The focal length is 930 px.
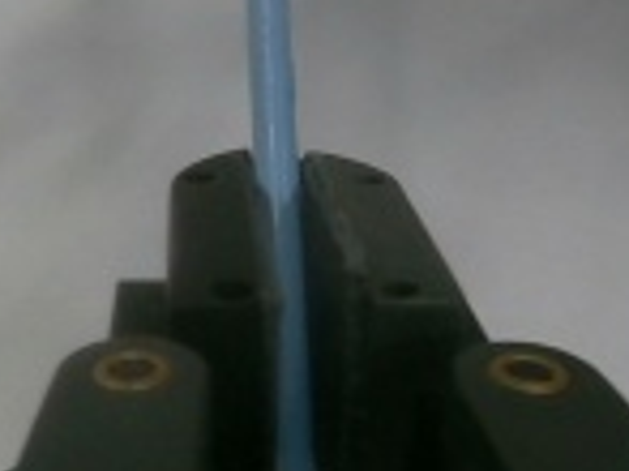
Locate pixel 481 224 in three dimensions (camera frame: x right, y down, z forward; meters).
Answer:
(0.026, -0.001, 0.151)

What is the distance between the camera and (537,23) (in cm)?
16.8

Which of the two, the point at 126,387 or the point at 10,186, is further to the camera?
the point at 10,186

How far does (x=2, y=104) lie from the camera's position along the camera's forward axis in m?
0.14

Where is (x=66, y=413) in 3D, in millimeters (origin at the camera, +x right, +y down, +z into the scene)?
(-19, 14, 69)

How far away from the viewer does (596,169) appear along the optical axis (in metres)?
0.16

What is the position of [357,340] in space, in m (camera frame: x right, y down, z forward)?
(0.004, 0.009, 0.082)

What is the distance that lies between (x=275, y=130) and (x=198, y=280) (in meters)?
0.03

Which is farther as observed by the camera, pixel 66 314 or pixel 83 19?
pixel 83 19

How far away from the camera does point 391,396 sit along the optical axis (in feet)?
0.27

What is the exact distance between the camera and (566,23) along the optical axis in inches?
6.68

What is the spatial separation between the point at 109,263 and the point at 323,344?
0.06 meters

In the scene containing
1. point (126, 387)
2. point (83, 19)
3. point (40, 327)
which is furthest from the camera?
point (83, 19)

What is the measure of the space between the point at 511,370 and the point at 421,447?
0.01m

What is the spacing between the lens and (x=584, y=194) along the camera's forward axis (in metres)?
0.16

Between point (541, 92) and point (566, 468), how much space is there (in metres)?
0.11

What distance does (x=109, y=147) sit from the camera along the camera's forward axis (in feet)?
0.47

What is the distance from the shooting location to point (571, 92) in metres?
0.16

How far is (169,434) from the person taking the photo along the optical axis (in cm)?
6.8

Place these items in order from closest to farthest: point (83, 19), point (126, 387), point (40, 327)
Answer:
point (126, 387) → point (40, 327) → point (83, 19)

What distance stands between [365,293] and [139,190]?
0.07 metres

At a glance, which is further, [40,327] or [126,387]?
[40,327]
